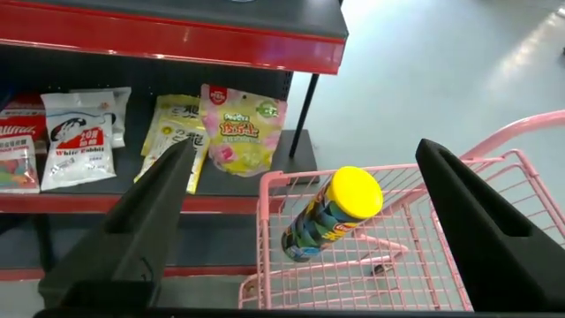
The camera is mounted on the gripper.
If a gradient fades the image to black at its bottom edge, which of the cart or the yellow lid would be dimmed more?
The cart
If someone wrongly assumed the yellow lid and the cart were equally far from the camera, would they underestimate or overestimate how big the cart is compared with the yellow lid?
Underestimate
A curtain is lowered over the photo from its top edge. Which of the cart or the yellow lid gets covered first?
The yellow lid
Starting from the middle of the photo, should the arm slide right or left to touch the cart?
Right
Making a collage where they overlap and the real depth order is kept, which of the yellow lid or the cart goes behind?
The cart
